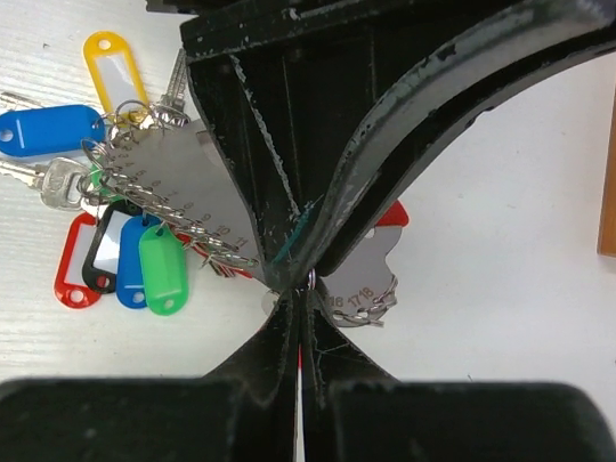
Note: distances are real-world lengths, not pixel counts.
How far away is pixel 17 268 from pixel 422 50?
209 millimetres

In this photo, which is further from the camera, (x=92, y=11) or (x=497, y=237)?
(x=497, y=237)

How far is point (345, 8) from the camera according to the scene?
81 millimetres

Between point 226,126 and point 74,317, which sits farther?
point 74,317

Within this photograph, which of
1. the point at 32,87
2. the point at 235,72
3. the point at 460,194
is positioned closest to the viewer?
the point at 235,72

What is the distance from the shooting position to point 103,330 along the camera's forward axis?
0.22 m

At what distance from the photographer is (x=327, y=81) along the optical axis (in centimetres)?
10.5

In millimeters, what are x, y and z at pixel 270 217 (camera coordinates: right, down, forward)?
(-11, -4, 137)

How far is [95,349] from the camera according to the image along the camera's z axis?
21.8 cm

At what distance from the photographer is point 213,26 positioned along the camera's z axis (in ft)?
0.36

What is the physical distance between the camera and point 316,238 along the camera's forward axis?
4.94 inches

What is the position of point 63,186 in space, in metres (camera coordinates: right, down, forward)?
(-0.119, -0.021, 0.215)

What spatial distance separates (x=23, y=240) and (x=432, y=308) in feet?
0.76

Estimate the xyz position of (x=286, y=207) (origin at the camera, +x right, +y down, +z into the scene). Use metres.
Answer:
(-0.006, -0.007, 0.131)

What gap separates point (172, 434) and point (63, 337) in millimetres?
217

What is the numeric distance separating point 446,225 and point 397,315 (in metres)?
0.07

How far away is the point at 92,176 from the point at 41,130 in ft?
0.10

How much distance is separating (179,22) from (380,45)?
183mm

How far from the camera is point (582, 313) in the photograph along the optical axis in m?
0.33

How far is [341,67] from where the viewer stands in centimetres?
10.1

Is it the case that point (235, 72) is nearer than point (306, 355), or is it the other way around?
point (306, 355)

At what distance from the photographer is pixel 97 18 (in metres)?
0.22

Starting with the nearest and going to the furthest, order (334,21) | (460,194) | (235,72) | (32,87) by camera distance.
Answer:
(334,21)
(235,72)
(32,87)
(460,194)
